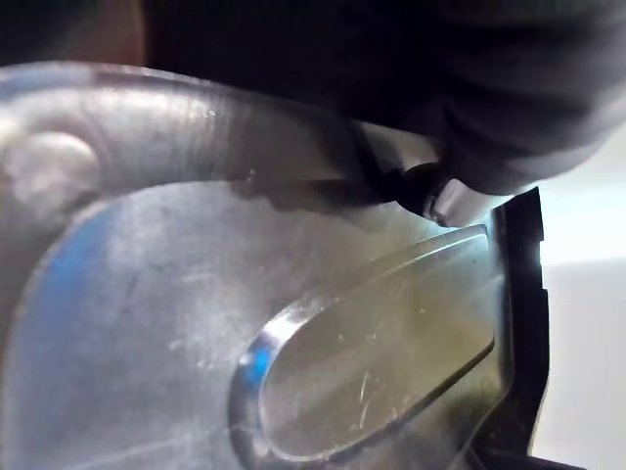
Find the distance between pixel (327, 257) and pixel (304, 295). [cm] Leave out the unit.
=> 1.7
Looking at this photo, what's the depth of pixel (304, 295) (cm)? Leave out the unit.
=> 10.1
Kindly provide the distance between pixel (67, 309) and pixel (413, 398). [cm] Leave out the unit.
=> 14.4
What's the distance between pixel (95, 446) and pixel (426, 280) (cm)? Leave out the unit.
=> 13.4
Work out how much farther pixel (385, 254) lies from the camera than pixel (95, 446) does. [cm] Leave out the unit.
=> 6.3
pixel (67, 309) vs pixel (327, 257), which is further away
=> pixel (327, 257)
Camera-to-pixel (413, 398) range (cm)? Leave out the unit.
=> 14.7
